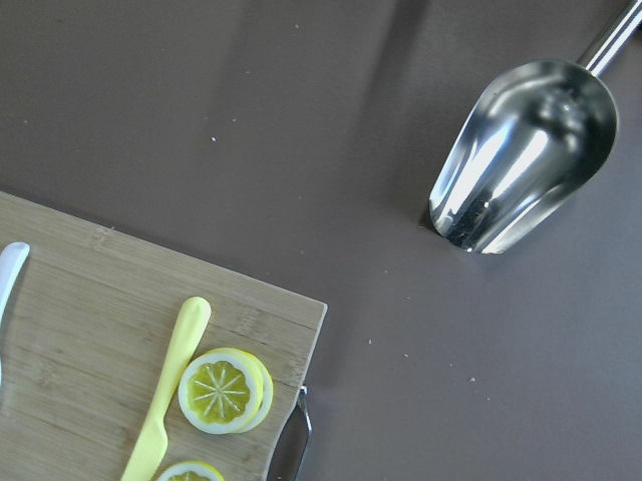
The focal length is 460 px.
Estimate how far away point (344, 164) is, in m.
0.375
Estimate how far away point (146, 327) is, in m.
0.354
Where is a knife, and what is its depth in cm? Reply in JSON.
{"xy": [166, 391], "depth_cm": 33.9}
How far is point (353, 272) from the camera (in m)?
0.365
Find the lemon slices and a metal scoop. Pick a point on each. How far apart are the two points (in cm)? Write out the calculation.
Lemon slices: at (222, 389), depth ≈ 33.3 cm
Metal scoop: at (522, 149), depth ≈ 34.2 cm
Difference across the image ≈ 28.0 cm
Depth difference = 34.2 − 33.3 = 0.9 cm
Straight-line distance = √(difference across the image² + depth difference²) = √(28.0² + 0.9²) = 28.0 cm
